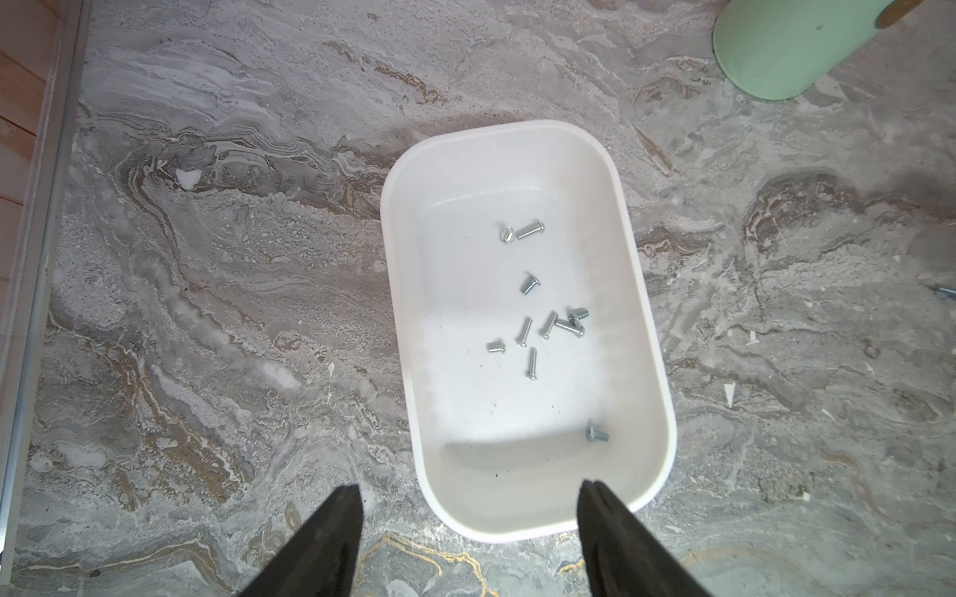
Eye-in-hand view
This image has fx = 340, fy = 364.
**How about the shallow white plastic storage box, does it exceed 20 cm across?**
no

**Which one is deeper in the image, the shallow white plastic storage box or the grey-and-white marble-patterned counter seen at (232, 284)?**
the grey-and-white marble-patterned counter

